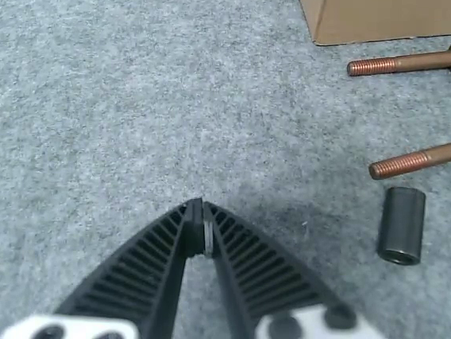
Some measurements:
Ranking the bolt and the sleeve by depth, the farther comes out as the bolt.
At full length, the sleeve measures close to 3.6 cm.
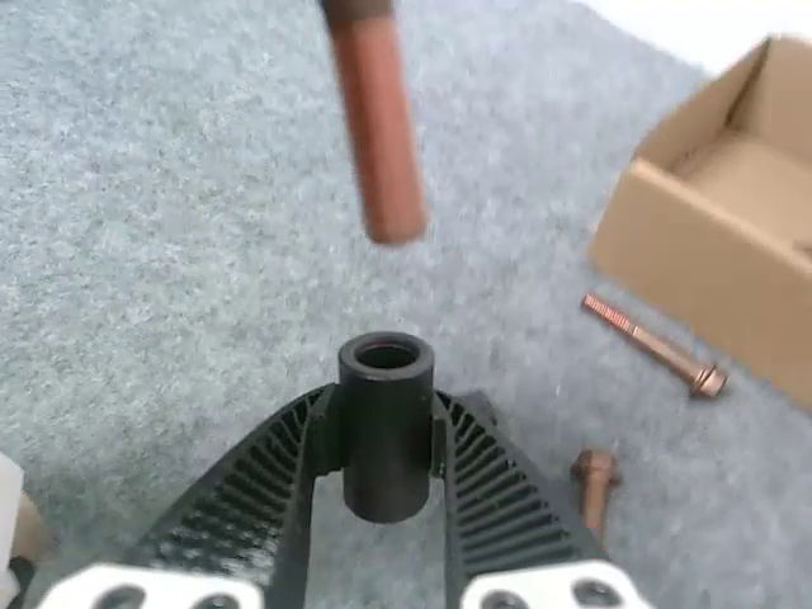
At full length, the black sleeve measures close to 4.2 cm.
